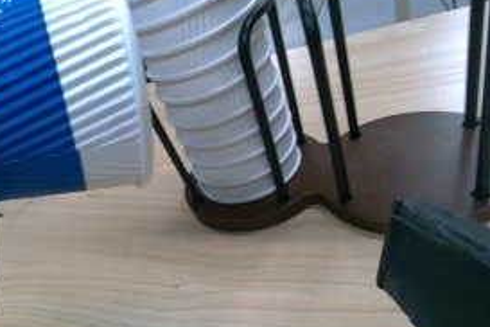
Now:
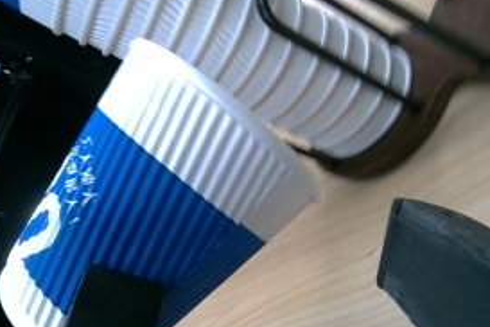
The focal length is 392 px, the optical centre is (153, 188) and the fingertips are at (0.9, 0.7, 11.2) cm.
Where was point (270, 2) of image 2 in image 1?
[253, 30]
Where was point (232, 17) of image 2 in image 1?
[217, 15]
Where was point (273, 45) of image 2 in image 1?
[229, 66]
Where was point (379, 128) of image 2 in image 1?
[249, 195]
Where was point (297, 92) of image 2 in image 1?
[216, 120]
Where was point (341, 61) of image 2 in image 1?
[265, 122]
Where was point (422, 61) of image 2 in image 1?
[308, 169]
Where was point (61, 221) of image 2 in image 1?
out of view
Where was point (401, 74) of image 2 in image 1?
[291, 165]
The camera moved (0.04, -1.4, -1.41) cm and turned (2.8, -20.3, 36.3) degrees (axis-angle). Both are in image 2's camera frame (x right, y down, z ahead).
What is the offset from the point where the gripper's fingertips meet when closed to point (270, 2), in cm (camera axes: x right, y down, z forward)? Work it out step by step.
Match in image 1: (253, 30)
Lens distortion: small
Without the rotation = (253, 30) rotated by (-2.8, 20.3, -36.3) degrees = (280, -41)
Shift in y = -41 - 2 = -43 px
Pixels from centre = -41 - 188 = -229 px
Depth = (focal length * move down - pixels from centre * move ahead) / shift = (392 * (-1.4) - (-229) * (-1.41)) / (-43) = (-548.8 - 322.89) / (-43) = -871.69 / (-43) = 20.3 cm
Right of the camera = (x - centre x) * depth / focal length = (270 - 153) * 20.3 / 392 = 6.1 cm
Down from the camera = (y - centre y) * depth / focal length = (2 - 188) * 20.3 / 392 = -9.6 cm
Offset = (right, down, depth) - fingertips = (6.1, -9.6, 20.3) - (0.9, 0.7, 11.2) = (5.2, -10.3, 9.1) cm
Between the fingers? no
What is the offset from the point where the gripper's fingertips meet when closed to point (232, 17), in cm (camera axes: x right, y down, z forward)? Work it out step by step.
Match in image 1: (217, 15)
Lens distortion: small
Without the rotation = (217, 15) rotated by (-2.8, 20.3, -36.3) degrees = (239, -23)
Shift in y = -23 - 17 = -40 px
Pixels from centre = -23 - 188 = -211 px
Depth = (focal length * move down - pixels from centre * move ahead) / shift = (392 * (-1.4) - (-211) * (-1.41)) / (-40) = (-548.8 - 297.51) / (-40) = -846.31 / (-40) = 21.2 cm
Right of the camera = (x - centre x) * depth / focal length = (232 - 153) * 21.2 / 392 = 4.3 cm
Down from the camera = (y - centre y) * depth / focal length = (17 - 188) * 21.2 / 392 = -9.2 cm
Offset = (right, down, depth) - fingertips = (4.3, -9.2, 21.2) - (0.9, 0.7, 11.2) = (3.4, -9.9, 10.0) cm
Between the fingers? no
